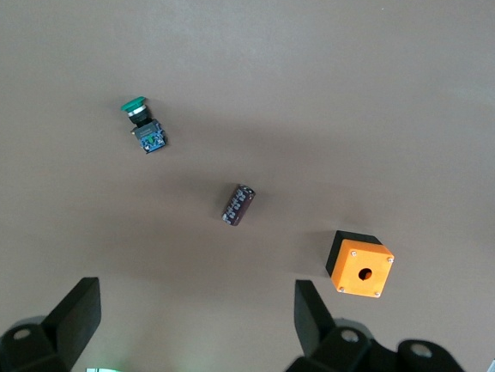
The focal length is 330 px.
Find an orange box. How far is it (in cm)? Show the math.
Pixel: (360, 262)
Edges: (350, 293), (368, 235)
Size in pixels = sqrt((368 - 350)^2 + (293 - 235)^2) = 61 px
Actual size ≈ 9.7 cm
Depth = focal length * actual size / size in pixels = 330 * 9.7 / 61 = 52.5 cm
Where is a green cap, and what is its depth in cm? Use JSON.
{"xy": [133, 105], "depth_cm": 47.5}
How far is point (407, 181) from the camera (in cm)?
53.6
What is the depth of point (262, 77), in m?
0.490
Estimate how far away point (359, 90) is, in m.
0.495
